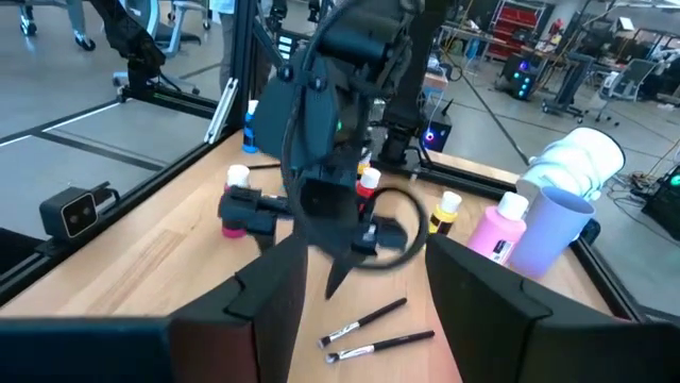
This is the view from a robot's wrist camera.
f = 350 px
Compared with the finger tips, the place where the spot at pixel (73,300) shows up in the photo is lower.
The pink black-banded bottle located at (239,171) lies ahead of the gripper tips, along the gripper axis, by 32.1cm.
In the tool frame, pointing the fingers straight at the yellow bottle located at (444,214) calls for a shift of 14.5cm right and 15.7cm down.
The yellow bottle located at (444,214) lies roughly 42.3cm from the fingertips.
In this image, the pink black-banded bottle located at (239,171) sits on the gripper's left.
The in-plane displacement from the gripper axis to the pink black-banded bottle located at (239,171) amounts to 13.6cm left and 7.8cm down.
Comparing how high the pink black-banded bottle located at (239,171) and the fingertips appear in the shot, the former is higher.
